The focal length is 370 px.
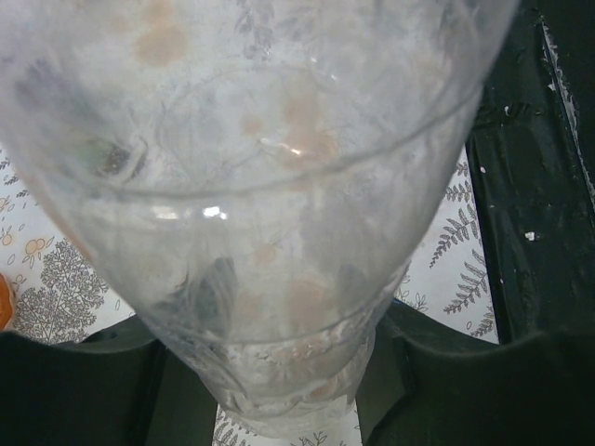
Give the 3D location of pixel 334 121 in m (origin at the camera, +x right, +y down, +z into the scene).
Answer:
(0.030, -0.071, 0.248)

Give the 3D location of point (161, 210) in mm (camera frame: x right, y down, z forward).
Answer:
(-80, -10, 226)

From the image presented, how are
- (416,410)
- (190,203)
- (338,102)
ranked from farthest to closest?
(338,102) > (190,203) > (416,410)

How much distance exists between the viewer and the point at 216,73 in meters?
0.26

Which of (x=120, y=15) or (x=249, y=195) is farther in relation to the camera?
(x=120, y=15)

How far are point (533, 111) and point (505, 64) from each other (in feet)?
0.14

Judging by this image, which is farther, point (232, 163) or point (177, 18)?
point (177, 18)

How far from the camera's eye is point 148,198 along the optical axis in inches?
9.12

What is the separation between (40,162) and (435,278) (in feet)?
0.92

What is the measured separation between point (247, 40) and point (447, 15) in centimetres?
15.5

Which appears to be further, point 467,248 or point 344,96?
point 344,96

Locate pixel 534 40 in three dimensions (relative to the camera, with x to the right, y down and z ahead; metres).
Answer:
(0.181, -0.138, 0.267)

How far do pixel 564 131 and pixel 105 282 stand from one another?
33.4 cm

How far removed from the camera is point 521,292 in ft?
0.73

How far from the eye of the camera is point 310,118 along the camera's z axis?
0.25 metres

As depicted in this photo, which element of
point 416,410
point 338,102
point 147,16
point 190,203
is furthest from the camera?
point 147,16

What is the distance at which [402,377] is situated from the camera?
0.07 m

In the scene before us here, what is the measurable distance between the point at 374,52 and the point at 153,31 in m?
0.16

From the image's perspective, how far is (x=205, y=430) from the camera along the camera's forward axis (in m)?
0.11

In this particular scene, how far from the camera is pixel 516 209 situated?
9.30 inches

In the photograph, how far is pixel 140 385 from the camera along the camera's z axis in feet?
0.23

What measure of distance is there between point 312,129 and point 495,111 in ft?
0.43

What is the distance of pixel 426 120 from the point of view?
0.26 meters
